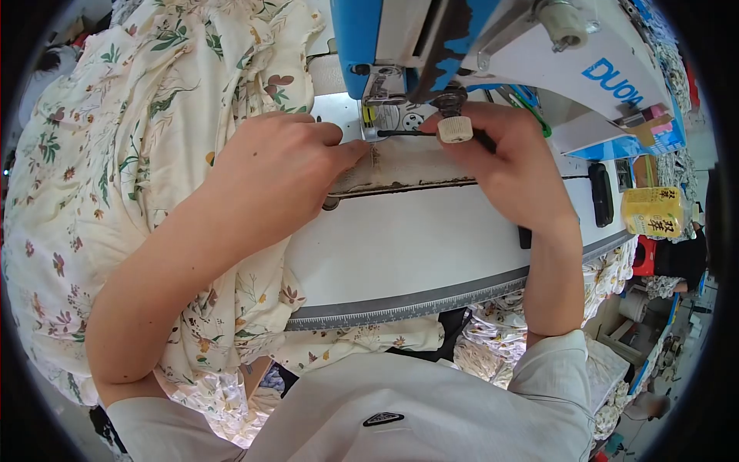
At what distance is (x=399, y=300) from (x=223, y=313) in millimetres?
180

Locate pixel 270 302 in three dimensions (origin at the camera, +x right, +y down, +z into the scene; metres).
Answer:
(-0.086, 0.075, 0.202)

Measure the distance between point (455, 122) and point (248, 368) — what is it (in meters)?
0.854

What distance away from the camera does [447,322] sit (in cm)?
40.8

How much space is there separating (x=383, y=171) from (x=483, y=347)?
3.308 feet

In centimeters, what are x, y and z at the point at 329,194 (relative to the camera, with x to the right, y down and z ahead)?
(-3.3, -2.9, 24.0)

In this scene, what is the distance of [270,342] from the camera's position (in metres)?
0.234

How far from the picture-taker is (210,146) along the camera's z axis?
0.169 metres

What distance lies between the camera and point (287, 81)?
0.753 feet

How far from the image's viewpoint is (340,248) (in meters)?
0.243

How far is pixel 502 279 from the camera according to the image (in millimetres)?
248

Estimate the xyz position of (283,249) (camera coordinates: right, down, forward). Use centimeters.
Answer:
(-7.2, 2.4, 21.0)

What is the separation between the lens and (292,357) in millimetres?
356

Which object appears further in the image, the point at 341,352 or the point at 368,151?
the point at 341,352

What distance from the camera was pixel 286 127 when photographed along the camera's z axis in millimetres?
142

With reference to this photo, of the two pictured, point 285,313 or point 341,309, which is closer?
point 285,313

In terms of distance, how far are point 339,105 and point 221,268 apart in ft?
0.653

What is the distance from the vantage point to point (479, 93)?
239 mm

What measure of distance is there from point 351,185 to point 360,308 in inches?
5.17

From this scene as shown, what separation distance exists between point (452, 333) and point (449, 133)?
1.435ft
